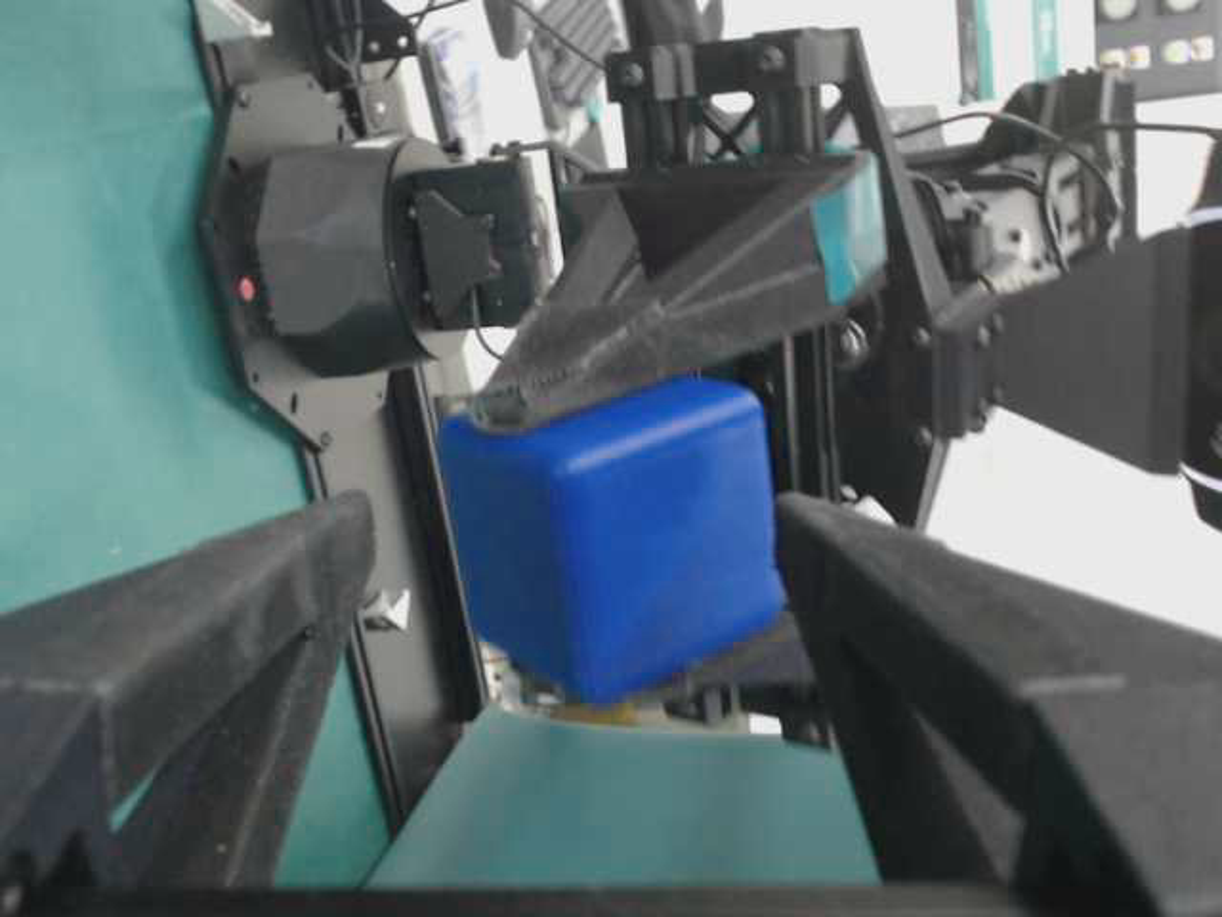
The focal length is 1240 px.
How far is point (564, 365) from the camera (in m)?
0.18
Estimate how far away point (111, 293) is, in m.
0.50
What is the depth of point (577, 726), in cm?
79.6
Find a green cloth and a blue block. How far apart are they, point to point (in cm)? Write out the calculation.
Green cloth: at (541, 803), depth ≈ 72.6 cm
Blue block: at (613, 526), depth ≈ 17.5 cm
Offset across the image ≈ 18.7 cm
Depth offset = 72.6 − 17.5 = 55.1 cm
Straight-line distance = √(offset across the image² + depth offset²) = √(18.7² + 55.1²) = 58.2 cm
